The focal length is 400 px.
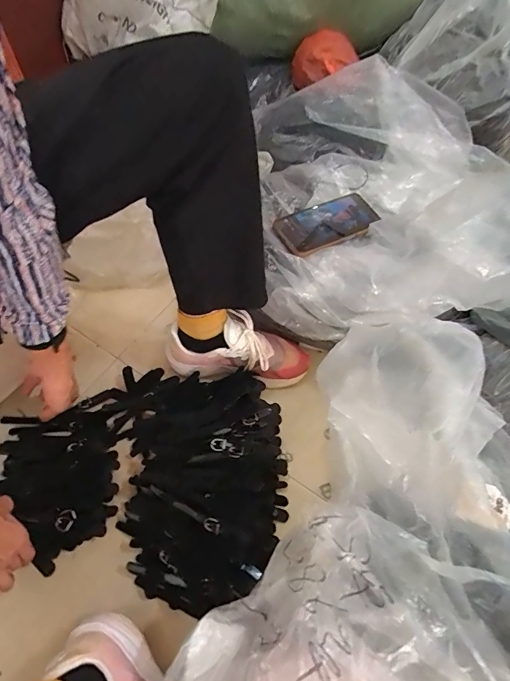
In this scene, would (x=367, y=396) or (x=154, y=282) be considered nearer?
(x=367, y=396)

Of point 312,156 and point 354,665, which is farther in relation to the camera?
point 312,156

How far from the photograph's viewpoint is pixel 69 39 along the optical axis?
1.107 metres

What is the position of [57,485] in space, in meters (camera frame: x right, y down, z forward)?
(-0.277, 0.202, 0.533)

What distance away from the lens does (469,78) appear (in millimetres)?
845

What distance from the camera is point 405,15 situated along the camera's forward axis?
3.053 feet

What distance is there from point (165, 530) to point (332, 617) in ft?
0.827

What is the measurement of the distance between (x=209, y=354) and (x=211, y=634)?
344 millimetres

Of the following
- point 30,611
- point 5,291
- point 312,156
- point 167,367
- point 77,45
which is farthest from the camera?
point 77,45

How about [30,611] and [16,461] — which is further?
[16,461]

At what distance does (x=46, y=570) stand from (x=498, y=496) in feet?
1.984

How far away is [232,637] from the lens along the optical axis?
0.388 m

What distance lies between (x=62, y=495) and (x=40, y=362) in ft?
0.626

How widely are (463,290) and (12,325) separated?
1.578 feet

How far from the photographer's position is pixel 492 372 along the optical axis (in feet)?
2.047

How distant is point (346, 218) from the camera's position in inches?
24.91

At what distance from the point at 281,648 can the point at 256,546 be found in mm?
142

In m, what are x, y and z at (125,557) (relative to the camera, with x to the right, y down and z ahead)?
(-0.179, 0.297, 0.528)

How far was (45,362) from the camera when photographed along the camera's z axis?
47.7 centimetres

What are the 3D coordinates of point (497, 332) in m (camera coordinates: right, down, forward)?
(0.367, -0.012, 0.631)

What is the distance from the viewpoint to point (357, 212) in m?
0.640

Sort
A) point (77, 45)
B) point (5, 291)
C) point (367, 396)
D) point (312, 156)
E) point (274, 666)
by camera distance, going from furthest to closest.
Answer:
point (77, 45) → point (312, 156) → point (367, 396) → point (5, 291) → point (274, 666)

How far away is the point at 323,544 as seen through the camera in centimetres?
38.5
